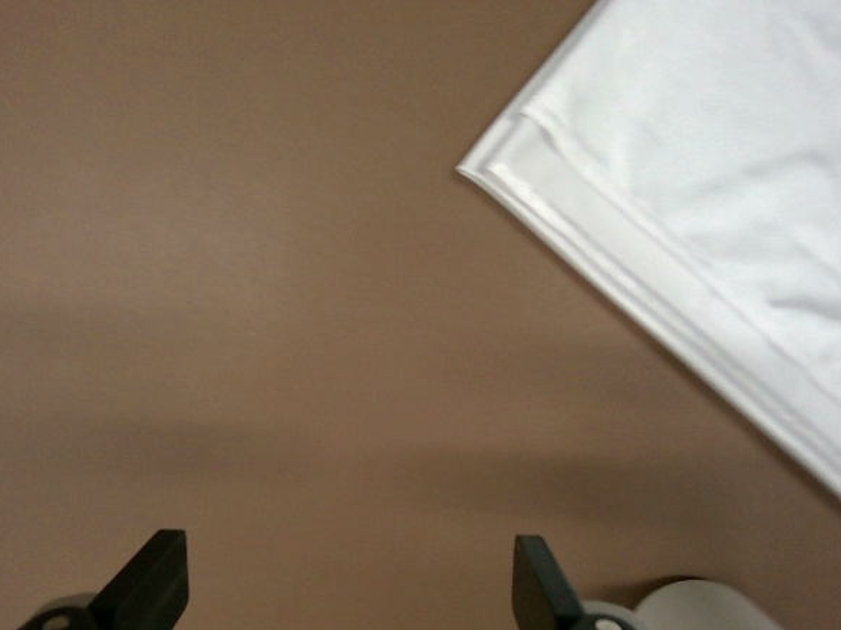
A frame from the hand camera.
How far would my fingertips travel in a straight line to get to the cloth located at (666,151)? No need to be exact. 29 cm
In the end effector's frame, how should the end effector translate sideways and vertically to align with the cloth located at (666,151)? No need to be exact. right by 17 cm; up by 16 cm
